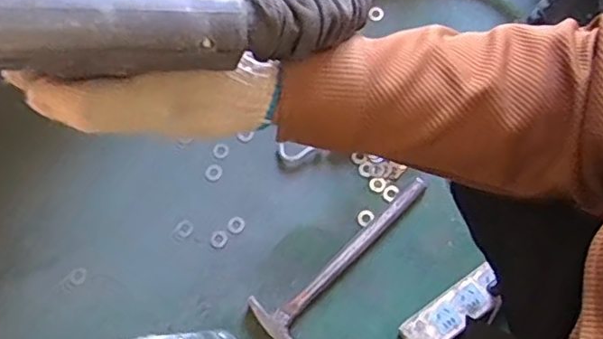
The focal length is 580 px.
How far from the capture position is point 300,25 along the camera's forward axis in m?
0.303

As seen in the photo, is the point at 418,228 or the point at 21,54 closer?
the point at 21,54

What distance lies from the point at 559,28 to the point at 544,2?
0.449 m

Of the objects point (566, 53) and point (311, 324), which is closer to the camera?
point (566, 53)

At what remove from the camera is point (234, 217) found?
856 millimetres

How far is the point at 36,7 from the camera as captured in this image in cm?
25.6

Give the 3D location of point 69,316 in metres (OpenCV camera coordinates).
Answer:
(-0.326, 0.208, 0.852)

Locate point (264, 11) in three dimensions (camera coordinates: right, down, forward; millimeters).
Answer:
(-18, -78, 290)

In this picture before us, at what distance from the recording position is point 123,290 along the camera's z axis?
33.69 inches

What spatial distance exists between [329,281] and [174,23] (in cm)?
58.6

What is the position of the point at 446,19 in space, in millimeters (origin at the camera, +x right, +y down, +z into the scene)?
(230, -238, 915)

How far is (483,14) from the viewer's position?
894mm

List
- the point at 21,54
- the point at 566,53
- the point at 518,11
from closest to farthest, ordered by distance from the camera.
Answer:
the point at 21,54
the point at 566,53
the point at 518,11

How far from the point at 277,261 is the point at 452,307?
250mm

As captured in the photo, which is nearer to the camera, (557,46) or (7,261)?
(557,46)

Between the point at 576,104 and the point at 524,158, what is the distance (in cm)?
4.9

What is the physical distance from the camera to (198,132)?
0.331 metres

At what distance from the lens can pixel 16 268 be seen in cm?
86.9

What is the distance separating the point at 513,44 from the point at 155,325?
0.649 m

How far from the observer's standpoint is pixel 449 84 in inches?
14.23

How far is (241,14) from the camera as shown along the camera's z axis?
0.906 ft

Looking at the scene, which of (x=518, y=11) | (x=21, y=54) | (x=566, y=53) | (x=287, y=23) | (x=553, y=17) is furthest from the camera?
(x=518, y=11)

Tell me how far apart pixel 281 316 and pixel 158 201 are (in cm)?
24.5
